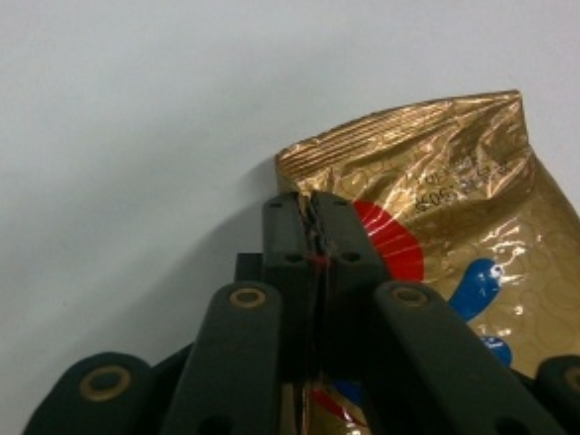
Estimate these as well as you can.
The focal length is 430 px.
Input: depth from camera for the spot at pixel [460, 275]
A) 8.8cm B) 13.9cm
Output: A) 8.8cm
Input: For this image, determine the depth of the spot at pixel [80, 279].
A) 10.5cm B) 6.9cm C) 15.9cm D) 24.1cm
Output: A) 10.5cm
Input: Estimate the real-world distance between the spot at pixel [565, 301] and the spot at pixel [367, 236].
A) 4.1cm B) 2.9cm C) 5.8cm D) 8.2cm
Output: A) 4.1cm
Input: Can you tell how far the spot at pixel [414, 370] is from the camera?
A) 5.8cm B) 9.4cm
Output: A) 5.8cm
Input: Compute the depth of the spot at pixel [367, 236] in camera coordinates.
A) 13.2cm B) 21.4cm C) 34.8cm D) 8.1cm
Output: D) 8.1cm
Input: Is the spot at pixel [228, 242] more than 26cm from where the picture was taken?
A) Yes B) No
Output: B) No
